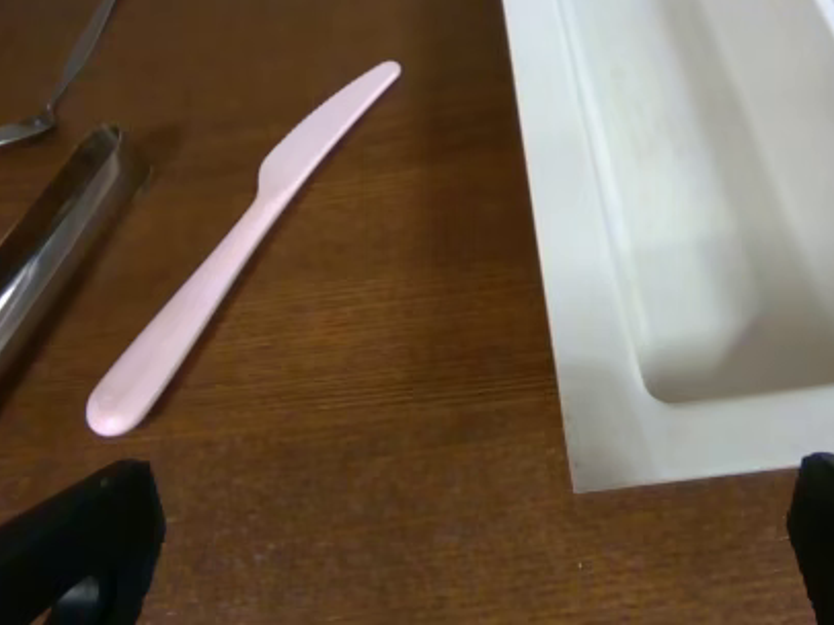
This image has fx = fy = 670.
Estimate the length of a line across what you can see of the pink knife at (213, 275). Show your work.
Actual size ≈ 16.4 cm
Edge pixels: (97, 432), (362, 76)
Size in the image = √((362 − 97)² + (432 − 76)²) = 444 px
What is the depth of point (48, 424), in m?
0.220
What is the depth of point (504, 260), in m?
0.224
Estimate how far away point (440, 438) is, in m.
0.196
